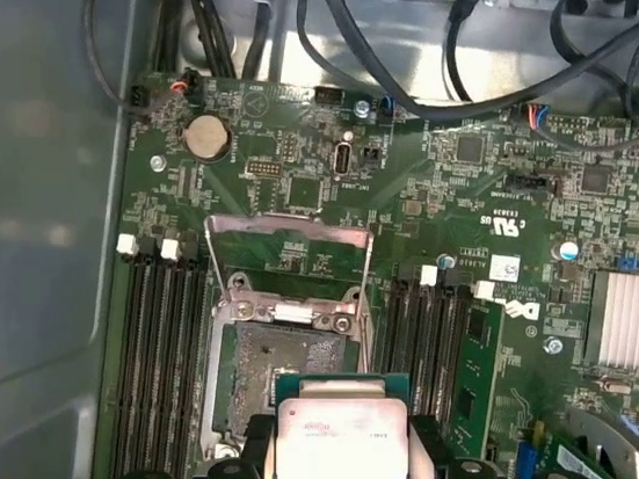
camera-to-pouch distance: pouch not visible
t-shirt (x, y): not in frame
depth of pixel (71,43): 177mm
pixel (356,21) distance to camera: 233mm
